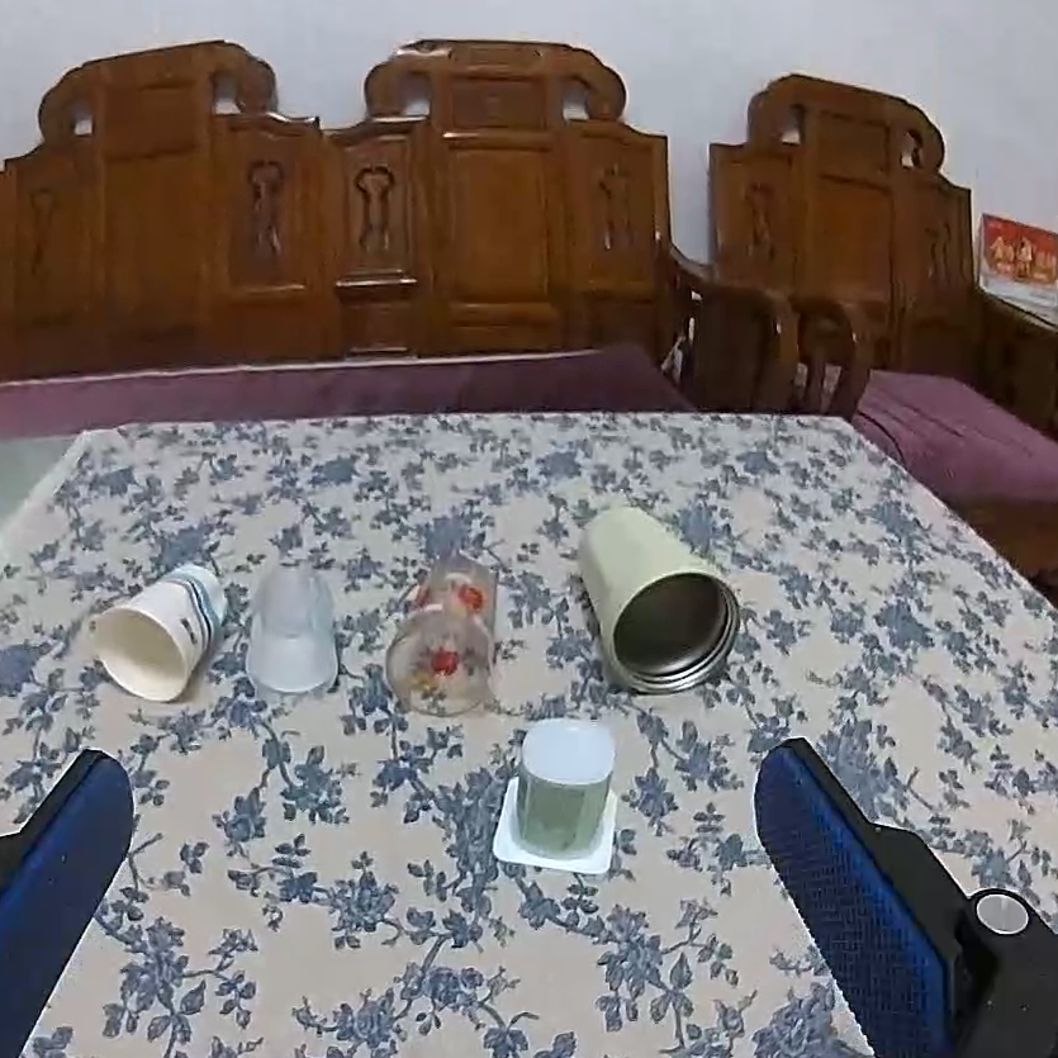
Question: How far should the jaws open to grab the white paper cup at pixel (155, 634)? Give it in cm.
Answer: around 6.6cm

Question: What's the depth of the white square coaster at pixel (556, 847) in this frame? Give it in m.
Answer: around 0.381m

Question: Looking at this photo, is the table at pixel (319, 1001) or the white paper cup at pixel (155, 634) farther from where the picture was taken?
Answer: the white paper cup

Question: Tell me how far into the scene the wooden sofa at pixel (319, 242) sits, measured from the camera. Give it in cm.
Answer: around 146.2cm

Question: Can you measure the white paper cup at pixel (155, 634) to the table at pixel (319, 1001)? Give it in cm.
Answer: around 25.3cm

